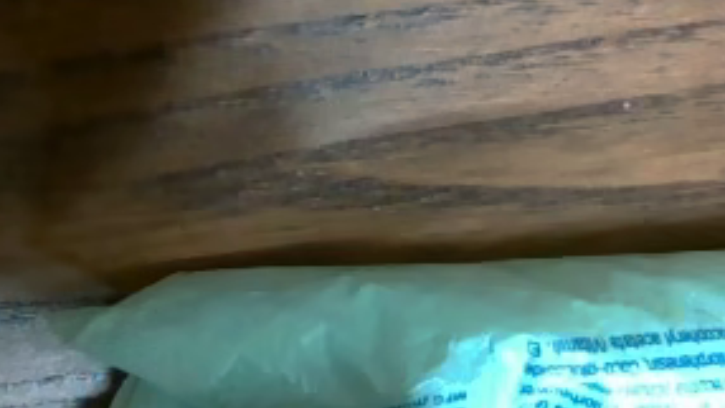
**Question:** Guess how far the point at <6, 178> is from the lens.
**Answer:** 7.6 cm

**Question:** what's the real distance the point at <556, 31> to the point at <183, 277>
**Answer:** 4.6 cm

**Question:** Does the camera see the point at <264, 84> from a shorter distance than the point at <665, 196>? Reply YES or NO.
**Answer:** YES

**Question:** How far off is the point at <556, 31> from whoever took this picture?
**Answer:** 8.4 cm

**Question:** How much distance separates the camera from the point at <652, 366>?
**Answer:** 8.5 cm

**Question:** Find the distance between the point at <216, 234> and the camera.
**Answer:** 8.5 cm

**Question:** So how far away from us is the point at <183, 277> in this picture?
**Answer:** 8.5 cm

